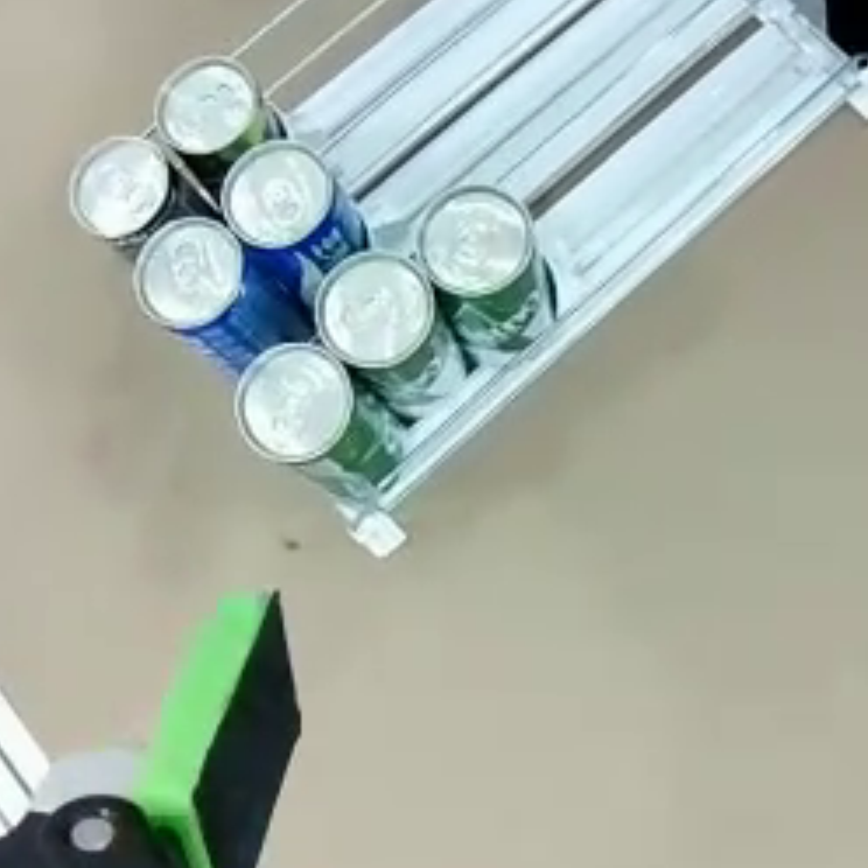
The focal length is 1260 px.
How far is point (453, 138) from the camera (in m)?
0.701
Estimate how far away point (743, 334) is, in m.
0.669
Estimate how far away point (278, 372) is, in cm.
52.4
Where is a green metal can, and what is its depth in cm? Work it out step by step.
Position in the image: (309, 421)
Edge pixels: (286, 462), (357, 386)
Size in pixels = √((357 - 286)² + (462 - 386)²) = 104 px
Actual size ≈ 4.5 cm
Distance from the camera = focal length × actual size / size in pixels = 1260 × 4.5 / 104 = 54.5 cm
